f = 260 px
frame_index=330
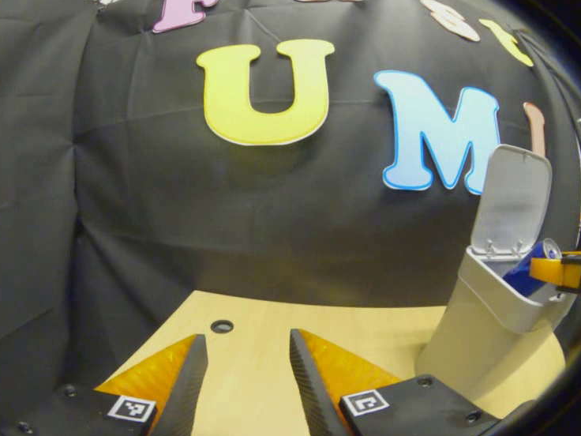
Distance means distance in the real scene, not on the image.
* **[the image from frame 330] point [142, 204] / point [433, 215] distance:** 79.3cm
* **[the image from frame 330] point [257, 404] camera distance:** 35.5cm
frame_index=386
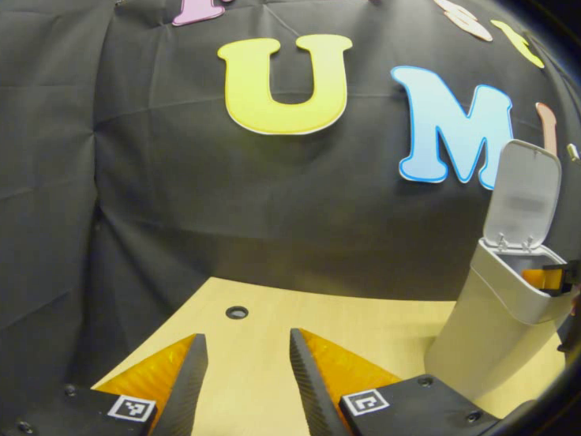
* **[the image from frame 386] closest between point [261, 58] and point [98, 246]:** point [261, 58]
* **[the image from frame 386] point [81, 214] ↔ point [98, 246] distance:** 16.9cm
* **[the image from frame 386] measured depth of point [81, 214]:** 66.2cm
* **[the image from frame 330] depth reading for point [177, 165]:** 61.3cm
